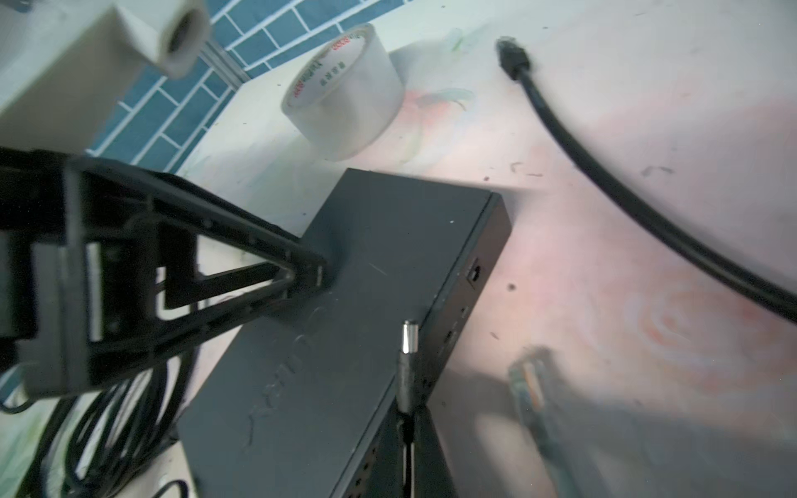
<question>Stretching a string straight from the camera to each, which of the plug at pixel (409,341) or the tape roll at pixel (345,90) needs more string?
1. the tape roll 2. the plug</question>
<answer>1</answer>
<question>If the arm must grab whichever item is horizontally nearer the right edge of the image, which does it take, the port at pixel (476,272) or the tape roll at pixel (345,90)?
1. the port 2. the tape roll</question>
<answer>1</answer>
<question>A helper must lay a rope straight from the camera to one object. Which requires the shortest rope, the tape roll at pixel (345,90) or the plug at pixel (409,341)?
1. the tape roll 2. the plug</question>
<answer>2</answer>
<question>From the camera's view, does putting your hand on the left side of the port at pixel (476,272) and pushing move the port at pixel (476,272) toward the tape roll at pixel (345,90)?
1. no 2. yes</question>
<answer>1</answer>
